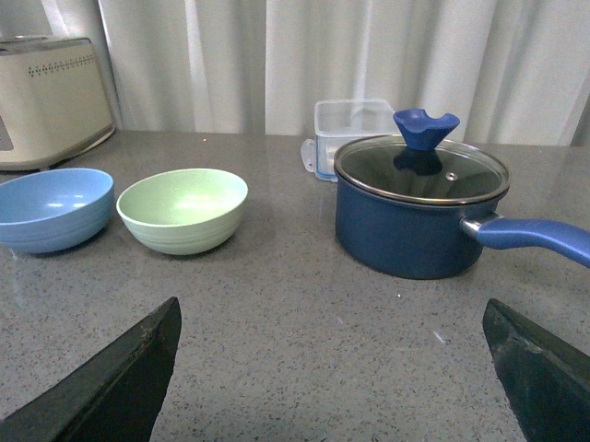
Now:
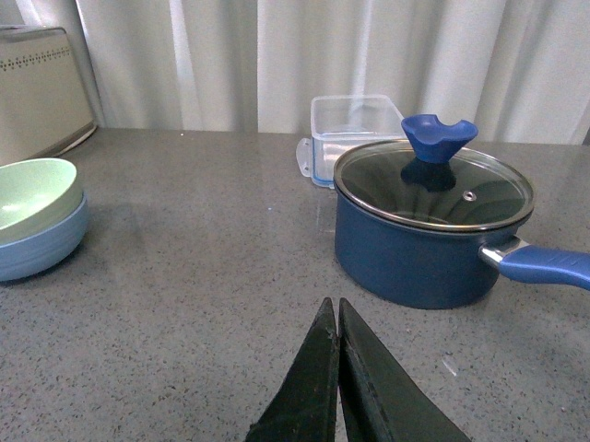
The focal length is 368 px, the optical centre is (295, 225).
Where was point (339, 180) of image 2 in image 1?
[339, 166]
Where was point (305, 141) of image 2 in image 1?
[309, 141]
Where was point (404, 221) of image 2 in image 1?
[394, 196]
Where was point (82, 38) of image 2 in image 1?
[105, 47]
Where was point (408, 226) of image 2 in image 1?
[398, 201]
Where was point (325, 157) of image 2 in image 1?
[328, 153]
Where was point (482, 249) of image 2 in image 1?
[463, 221]
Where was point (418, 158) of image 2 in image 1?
[408, 147]
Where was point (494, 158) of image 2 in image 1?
[477, 149]
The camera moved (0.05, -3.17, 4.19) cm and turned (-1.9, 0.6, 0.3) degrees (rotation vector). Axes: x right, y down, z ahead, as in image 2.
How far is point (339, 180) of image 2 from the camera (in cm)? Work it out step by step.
In image 1: (339, 166)
Lens distortion: small
With the camera's turn undone = (339, 166) rotated by (1.9, -0.6, -0.3) degrees = (335, 153)
Shift in y = 153 - 180 = -27 px
Pixels from centre = 153 - 225 = -72 px
Depth = (focal length * move down - pixels from centre * move ahead) / shift = (368 * (-3.17) - (-72) * 4.19) / (-27) = (-1166.56 - (-301.68)) / (-27) = -864.88 / (-27) = 32.0 cm
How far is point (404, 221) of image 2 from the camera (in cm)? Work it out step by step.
In image 1: (394, 196)
Lens distortion: small
With the camera's turn undone = (394, 196) rotated by (1.9, -0.6, -0.3) degrees = (390, 183)
Shift in y = 183 - 221 = -38 px
Pixels from centre = 183 - 225 = -42 px
Depth = (focal length * move down - pixels from centre * move ahead) / shift = (368 * (-3.17) - (-42) * 4.19) / (-38) = (-1166.56 - (-175.98)) / (-38) = -990.58 / (-38) = 26.1 cm
